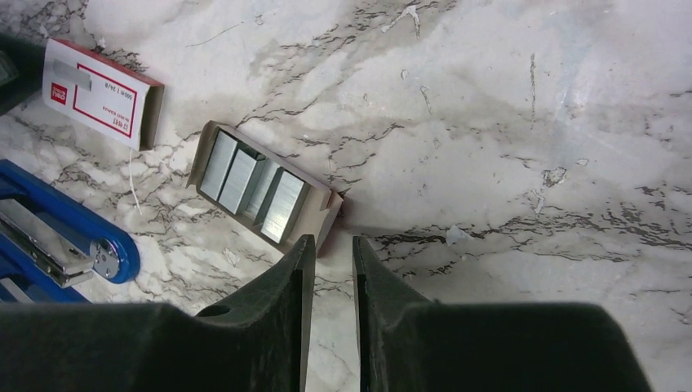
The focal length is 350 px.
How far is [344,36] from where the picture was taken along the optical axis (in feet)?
0.493

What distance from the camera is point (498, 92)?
0.433 feet

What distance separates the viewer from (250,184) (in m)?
0.180

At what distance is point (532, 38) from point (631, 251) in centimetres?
8.4

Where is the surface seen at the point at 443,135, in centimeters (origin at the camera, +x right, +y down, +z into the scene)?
(3.8, -2.5, 14.3)

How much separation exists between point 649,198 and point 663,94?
3.5 centimetres

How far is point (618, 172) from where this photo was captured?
0.122 metres

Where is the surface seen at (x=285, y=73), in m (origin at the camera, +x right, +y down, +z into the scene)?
(-0.029, -0.058, 0.165)

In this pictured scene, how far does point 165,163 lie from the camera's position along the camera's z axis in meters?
0.205

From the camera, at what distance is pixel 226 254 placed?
0.200 meters

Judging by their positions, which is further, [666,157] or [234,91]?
[234,91]

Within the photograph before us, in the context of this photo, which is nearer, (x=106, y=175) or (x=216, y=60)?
(x=216, y=60)

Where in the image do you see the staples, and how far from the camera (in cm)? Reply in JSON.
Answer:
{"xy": [251, 183], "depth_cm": 18.0}

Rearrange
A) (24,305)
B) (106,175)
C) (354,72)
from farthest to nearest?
(106,175), (354,72), (24,305)

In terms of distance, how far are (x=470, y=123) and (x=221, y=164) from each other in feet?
0.404

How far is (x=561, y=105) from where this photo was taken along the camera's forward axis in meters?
0.125

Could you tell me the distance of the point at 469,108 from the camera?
0.137 metres

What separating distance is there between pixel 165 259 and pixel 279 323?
0.593ft
